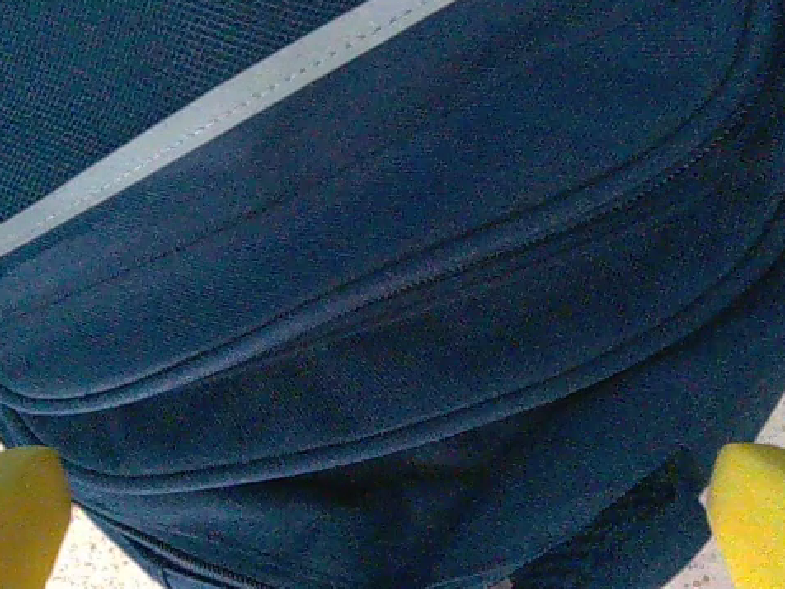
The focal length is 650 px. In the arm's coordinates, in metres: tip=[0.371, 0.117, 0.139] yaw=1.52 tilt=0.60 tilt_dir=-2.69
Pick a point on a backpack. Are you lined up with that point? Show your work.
Backpack: pixel (380, 195)
Spot straight below the gripper: (456, 412)
Error right in the picture ≈ -0.013 m
Error up in the picture ≈ 0.045 m
Picture right, in the arm's axes = (cos(yaw), sin(yaw)) = (cos(1.52), sin(1.52)) = (0.051, 0.999)
Picture up, in the arm's axes = (-sin(yaw), cos(yaw)) = (-0.999, 0.051)
Move = error right * picture right + error up * picture up = -0.013 * (0.051, 0.999) + 0.045 * (-0.999, 0.051) = (-0.046, -0.011) m
Target = tip + move = (0.371, 0.117) + (-0.046, -0.011) = (0.325, 0.106) m
Distance to move = sqrt((-0.046)^2 + (-0.011)^2) = 0.047 m
Lined up (within 0.02 m)? 0.047 >= 0.02, so no
